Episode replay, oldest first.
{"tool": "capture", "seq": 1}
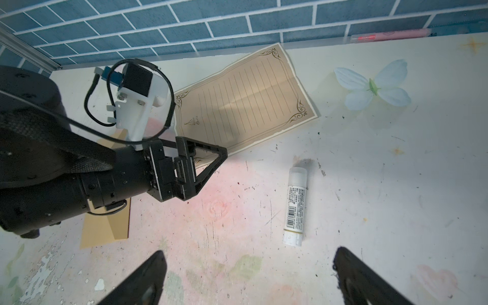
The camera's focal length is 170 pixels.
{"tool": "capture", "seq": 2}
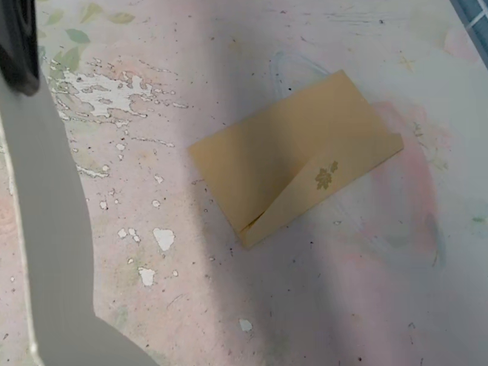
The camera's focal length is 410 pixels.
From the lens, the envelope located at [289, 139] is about 43.9 cm away.
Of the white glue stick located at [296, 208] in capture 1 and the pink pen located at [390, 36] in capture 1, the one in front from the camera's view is the white glue stick.
